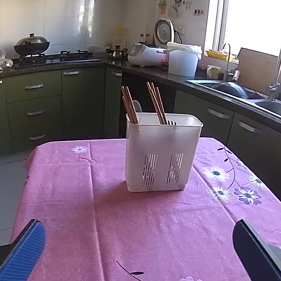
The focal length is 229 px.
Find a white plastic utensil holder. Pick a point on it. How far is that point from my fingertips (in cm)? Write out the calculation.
Where the fingertips would meet: pixel (138, 218), depth ≈ 13.1 cm
White plastic utensil holder: pixel (163, 154), depth ≈ 44.4 cm
Ahead = object depth - fingertip depth = 44.4 - 13.1 = 31.3 cm
Right of the fingertips ≈ 4.9 cm
Down from the fingertips ≈ -4.5 cm
Straight-line distance = √(ahead² + right² + down²) = √(31.3² + 4.9² + (-4.5)²) = 32.0 cm
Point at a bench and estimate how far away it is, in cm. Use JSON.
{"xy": [104, 232], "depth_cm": 38.5}
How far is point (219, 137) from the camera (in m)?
1.075
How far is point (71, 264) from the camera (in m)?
0.317
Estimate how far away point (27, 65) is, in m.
1.566
